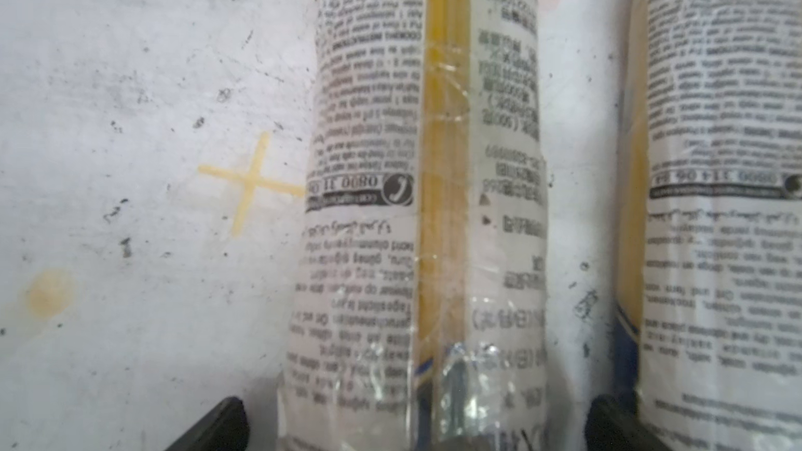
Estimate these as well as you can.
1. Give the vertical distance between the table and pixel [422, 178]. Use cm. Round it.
3
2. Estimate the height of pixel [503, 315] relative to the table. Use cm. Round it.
3
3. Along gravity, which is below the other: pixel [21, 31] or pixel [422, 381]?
pixel [21, 31]
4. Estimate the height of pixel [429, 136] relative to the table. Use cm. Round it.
4
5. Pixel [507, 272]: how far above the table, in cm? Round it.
3
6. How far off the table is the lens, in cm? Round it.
11
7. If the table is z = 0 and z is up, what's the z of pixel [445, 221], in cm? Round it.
4
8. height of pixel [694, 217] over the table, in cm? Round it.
3
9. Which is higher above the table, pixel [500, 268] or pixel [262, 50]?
pixel [500, 268]
